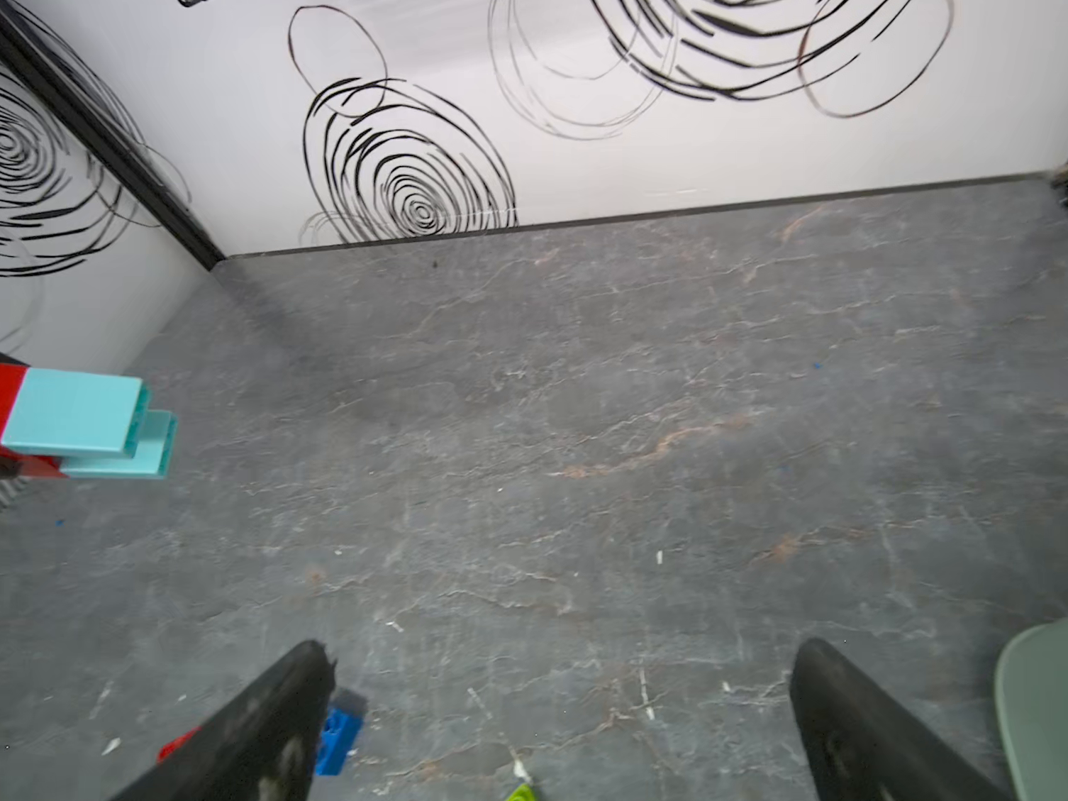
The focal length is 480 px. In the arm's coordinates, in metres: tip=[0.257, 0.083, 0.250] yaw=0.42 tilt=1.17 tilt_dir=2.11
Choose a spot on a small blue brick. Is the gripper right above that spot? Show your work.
Small blue brick: pixel (78, 412)
Spot straight below the gripper: (678, 754)
Gap right in the image ≈ -0.214 m
Gap up in the image ≈ 0.095 m
Image right, in the arm's axes = (cos(yaw), sin(yaw)) = (cos(0.42), sin(0.42)) = (0.913, 0.408)
Image up, in the arm's axes = (-sin(yaw), cos(yaw)) = (-0.408, 0.913)
Move = gap right * image right + gap up * image up = -0.214 * (0.913, 0.408) + 0.095 * (-0.408, 0.913) = (-0.234, -0.001) m
Target = tip + move = (0.257, 0.083) + (-0.234, -0.001) = (0.023, 0.082) m
Length of the move = sqrt((-0.234)^2 + (-0.001)^2) = 0.234 m
Lined up (within 0.02 m)? 0.234 >= 0.02, so no
